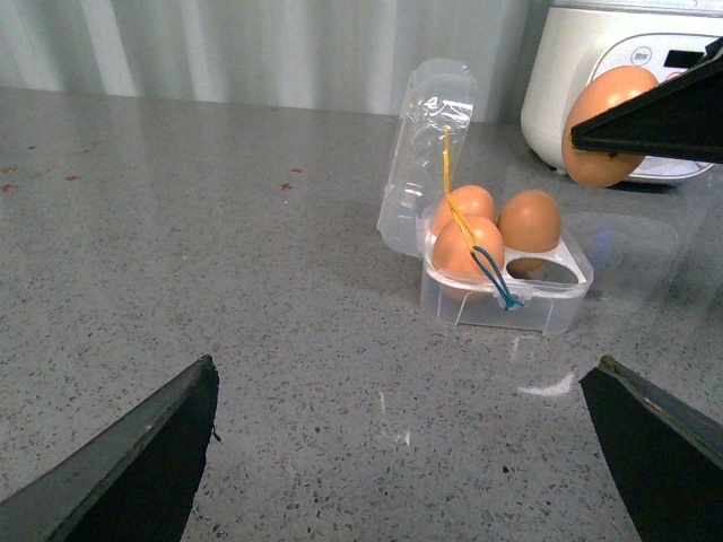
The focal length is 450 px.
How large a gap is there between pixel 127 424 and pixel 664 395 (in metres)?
0.097

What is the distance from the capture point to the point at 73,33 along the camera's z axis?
2.276 feet

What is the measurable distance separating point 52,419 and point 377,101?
642mm

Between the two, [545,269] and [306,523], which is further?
[545,269]

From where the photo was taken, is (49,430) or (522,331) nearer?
(49,430)

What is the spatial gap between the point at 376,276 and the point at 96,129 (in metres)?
0.483

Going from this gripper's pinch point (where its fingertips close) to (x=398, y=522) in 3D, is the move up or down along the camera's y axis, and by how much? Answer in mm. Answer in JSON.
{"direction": "down", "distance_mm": 70}

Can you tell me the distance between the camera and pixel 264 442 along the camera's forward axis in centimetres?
19.4

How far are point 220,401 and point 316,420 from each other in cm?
4.7

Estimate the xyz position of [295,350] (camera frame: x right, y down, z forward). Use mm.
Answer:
(-35, 39, 243)

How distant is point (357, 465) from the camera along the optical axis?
0.612 ft

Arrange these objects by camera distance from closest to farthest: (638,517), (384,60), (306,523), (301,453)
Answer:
(638,517), (306,523), (301,453), (384,60)

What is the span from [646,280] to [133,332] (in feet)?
1.129

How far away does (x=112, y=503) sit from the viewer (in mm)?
64

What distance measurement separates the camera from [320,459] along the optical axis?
188mm

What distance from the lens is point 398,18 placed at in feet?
2.144

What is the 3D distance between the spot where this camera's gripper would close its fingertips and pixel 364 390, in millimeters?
124

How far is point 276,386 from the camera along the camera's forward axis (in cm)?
22.1

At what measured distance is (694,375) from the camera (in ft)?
0.799

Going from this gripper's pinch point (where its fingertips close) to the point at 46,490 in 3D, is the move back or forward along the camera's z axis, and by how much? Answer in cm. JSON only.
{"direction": "back", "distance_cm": 3.9}

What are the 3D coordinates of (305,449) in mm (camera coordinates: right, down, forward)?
(-23, 73, 191)

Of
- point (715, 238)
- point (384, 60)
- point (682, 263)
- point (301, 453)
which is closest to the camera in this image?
point (301, 453)

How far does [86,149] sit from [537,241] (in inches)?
19.37

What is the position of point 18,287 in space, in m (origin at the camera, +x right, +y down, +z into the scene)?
(-0.214, 0.006, 0.279)

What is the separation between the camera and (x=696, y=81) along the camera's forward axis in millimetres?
169

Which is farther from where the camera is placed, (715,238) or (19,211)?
(715,238)

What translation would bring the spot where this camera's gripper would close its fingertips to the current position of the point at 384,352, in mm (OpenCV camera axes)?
(4, 19, 143)
